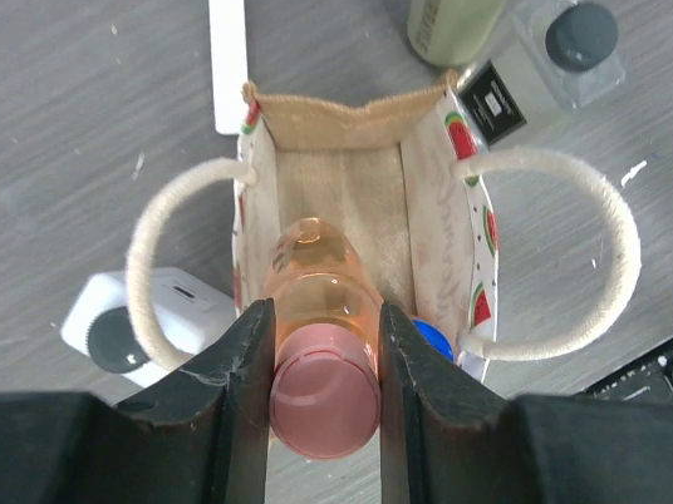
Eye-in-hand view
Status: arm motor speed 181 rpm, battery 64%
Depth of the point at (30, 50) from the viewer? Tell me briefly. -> Close to 42.9 cm.
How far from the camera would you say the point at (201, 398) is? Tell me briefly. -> About 7.6 cm.
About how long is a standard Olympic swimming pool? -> An Olympic swimming pool is 50 metres long.
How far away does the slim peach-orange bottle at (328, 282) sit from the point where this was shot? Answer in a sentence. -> The slim peach-orange bottle at (328, 282) sits about 16.4 cm away.
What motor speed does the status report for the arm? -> The arm motor speed is 181 rpm.
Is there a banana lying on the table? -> No, there is no banana in view.
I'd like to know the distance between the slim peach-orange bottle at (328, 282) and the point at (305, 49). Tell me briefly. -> Around 33.7 cm.
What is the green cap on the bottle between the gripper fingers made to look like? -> That cap is pink, not green.
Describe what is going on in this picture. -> A black gripper is holding a see-through orange bottle over an open bag with watermelon pictures and white rope handles. Other bottles and containers stand around the bag on a grey, wood-look surface.
